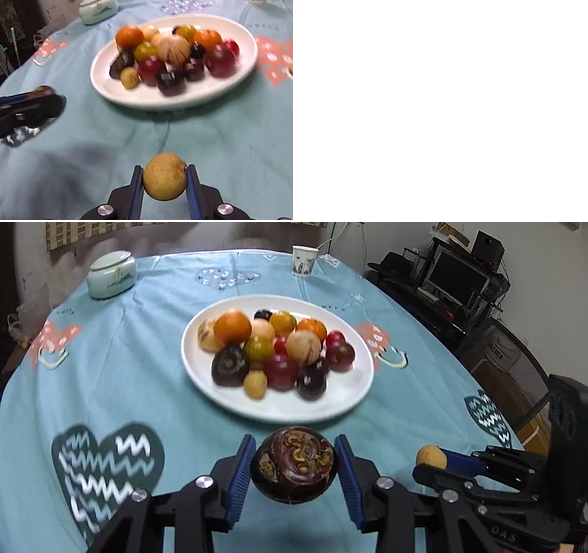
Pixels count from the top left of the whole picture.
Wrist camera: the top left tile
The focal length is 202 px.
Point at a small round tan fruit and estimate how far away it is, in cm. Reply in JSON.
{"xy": [164, 181], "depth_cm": 10.7}
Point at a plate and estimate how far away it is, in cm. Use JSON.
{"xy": [103, 80], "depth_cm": 29.3}
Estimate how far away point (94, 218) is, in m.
0.070
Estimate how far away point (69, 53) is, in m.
0.453
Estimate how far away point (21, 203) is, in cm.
18.7
